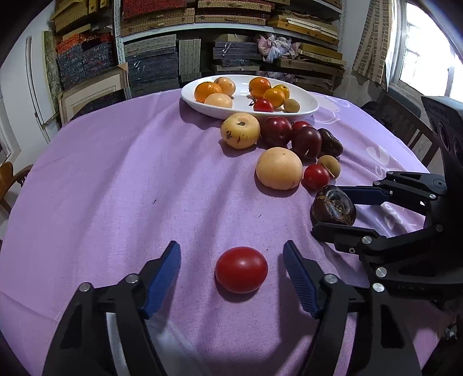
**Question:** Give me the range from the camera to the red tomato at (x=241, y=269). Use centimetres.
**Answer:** 9.7 centimeters

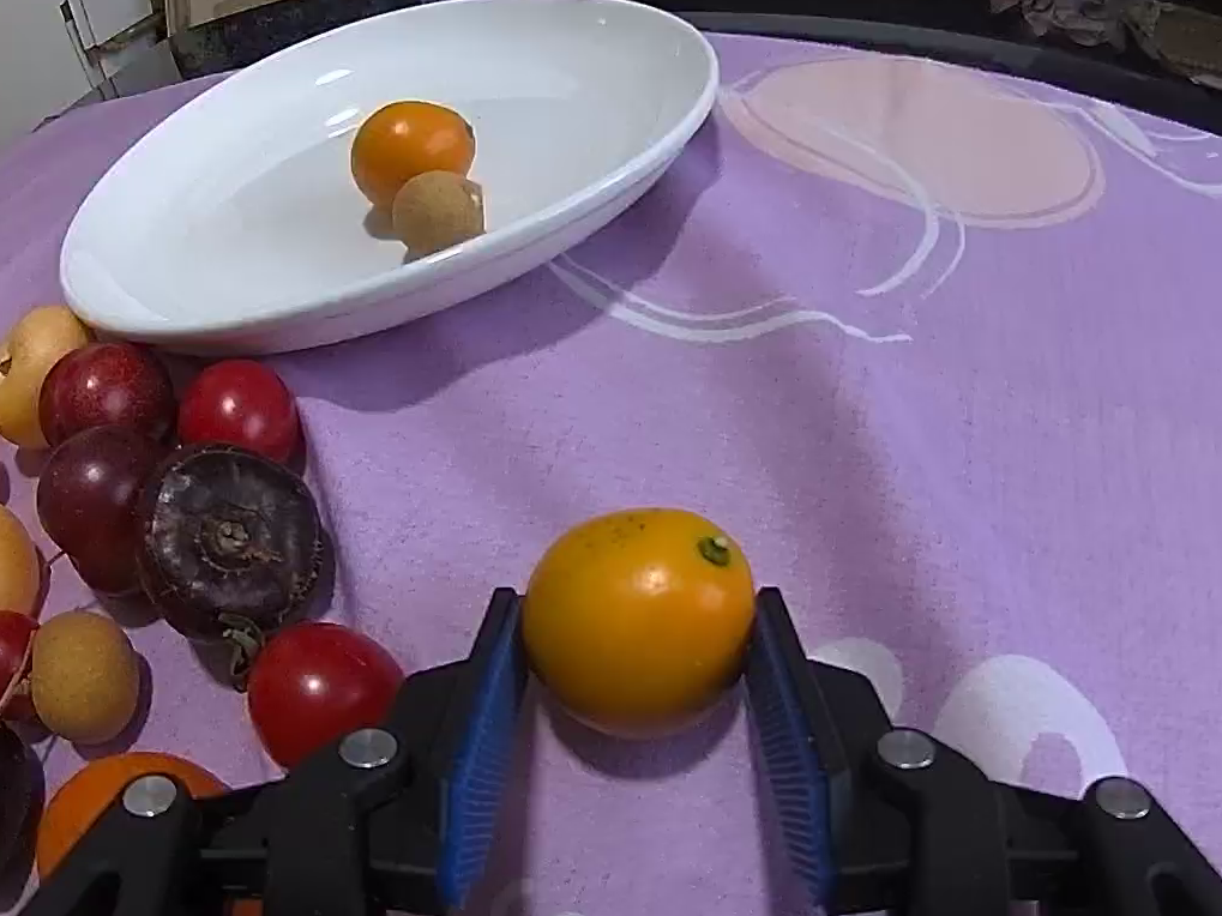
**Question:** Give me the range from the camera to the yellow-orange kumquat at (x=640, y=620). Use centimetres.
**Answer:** 10.5 centimeters

